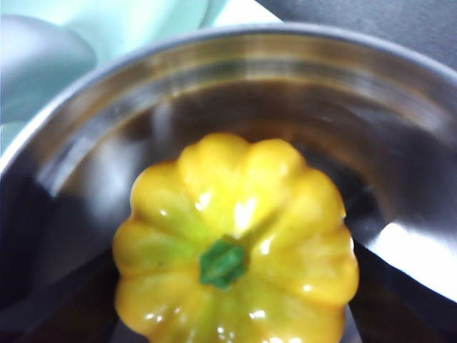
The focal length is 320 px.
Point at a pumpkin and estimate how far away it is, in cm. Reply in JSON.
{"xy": [235, 250], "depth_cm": 8.2}
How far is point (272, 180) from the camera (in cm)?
8.8
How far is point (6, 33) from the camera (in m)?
0.093
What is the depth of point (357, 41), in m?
0.106
